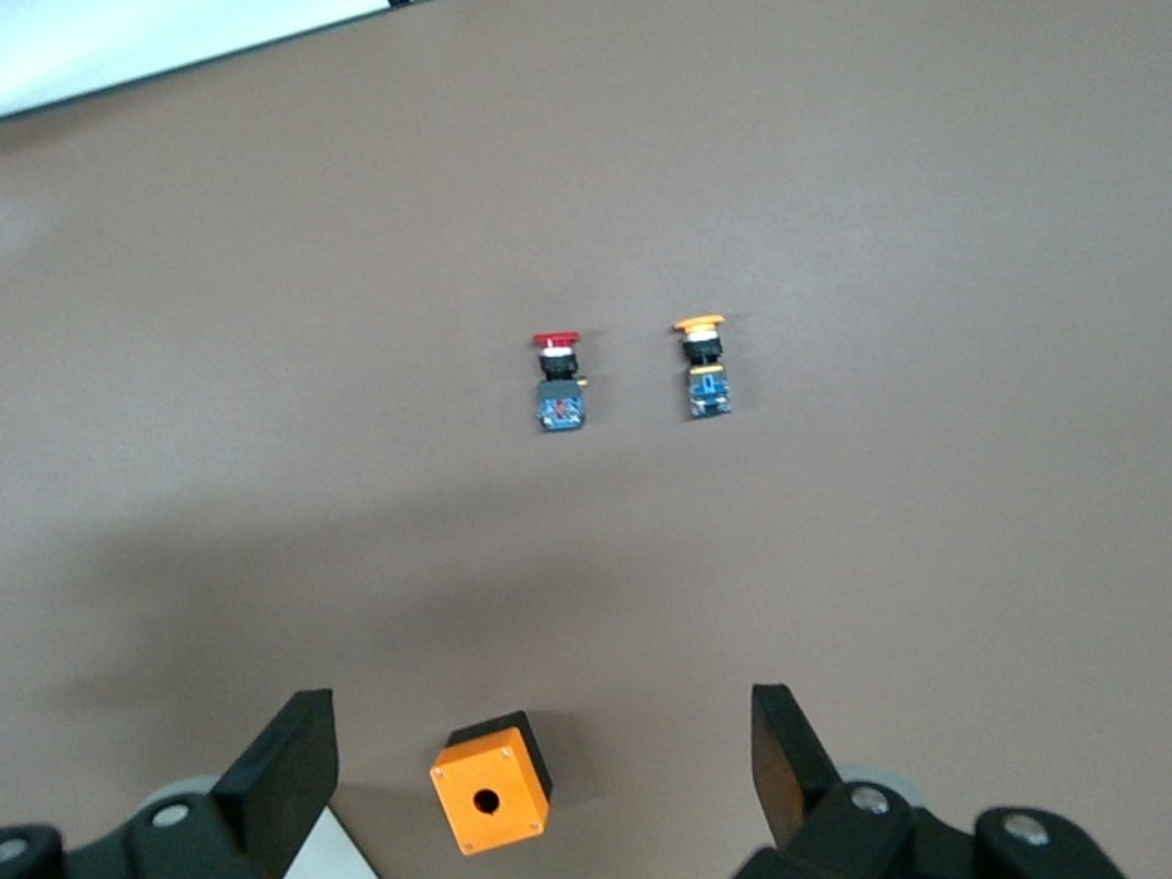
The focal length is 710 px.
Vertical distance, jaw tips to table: 432mm
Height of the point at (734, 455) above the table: 0mm
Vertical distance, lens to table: 588mm
